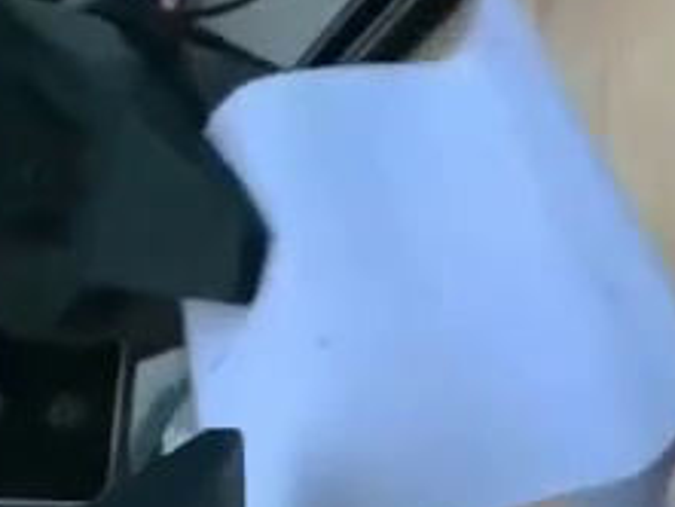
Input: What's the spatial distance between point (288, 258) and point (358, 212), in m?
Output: 0.011m
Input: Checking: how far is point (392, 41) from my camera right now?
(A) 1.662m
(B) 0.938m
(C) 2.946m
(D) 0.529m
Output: D
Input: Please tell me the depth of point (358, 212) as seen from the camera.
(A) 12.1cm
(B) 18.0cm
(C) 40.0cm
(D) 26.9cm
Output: A
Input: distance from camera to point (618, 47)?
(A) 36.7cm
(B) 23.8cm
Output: A
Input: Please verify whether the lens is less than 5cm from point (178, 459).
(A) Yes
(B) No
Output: B
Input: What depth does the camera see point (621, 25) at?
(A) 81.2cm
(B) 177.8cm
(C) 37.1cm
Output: C
